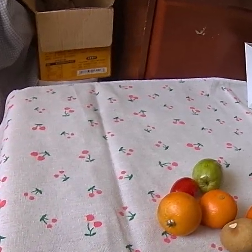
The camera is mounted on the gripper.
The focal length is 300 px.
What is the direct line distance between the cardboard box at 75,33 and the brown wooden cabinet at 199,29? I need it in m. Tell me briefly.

Just about 0.204m.

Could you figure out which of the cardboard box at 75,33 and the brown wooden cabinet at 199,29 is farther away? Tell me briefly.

The cardboard box is deeper.

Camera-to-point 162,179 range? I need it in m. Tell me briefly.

I'd estimate 0.256m.

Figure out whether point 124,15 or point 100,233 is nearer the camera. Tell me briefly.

I'd say point 100,233.

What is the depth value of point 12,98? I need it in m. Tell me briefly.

Looks like 0.359m.

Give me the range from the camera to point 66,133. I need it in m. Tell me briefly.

Estimated at 0.297m.

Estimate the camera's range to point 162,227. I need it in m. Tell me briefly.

About 0.202m from the camera.

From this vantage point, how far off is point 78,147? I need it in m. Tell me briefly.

Approximately 0.281m.

